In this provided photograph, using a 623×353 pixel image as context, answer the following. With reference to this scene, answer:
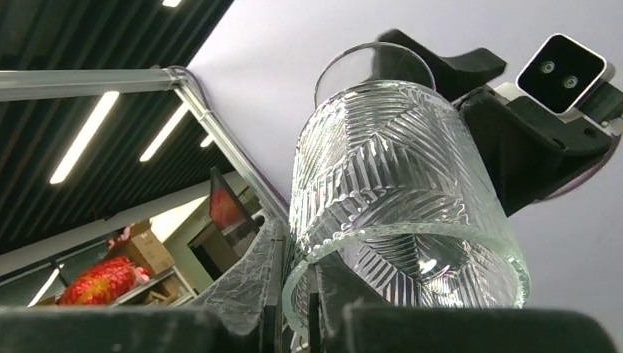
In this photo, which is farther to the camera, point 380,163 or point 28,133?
point 28,133

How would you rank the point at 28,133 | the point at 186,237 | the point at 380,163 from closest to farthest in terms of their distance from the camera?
the point at 380,163 → the point at 28,133 → the point at 186,237

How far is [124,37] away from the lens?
2388 millimetres

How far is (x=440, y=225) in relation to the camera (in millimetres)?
108

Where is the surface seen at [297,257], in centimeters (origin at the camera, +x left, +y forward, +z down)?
(0.4, 11.3, 2.1)

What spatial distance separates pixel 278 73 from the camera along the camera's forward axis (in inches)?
31.58

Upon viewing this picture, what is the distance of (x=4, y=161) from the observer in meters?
2.745

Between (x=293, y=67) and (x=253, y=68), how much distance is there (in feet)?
0.278

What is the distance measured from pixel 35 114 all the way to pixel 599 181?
9.716ft

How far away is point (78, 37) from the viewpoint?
7.423 ft

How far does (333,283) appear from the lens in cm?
9.2

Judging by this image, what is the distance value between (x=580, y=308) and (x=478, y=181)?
2.296ft

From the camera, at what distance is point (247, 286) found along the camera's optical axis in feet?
0.295

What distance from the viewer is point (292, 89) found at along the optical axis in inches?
31.42

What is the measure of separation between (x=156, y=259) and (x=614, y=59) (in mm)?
3930

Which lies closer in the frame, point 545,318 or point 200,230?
point 545,318

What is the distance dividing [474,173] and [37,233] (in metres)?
4.246

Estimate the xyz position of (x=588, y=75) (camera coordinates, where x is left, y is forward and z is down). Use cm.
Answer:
(-17.1, 26.8, -6.2)

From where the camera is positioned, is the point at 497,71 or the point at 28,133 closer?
the point at 497,71

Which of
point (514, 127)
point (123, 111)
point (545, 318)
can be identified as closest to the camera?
point (545, 318)

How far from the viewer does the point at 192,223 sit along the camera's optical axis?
419.8 centimetres

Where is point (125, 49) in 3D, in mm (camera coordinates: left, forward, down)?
(1044, 2411, -711)

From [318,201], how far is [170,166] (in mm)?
4443
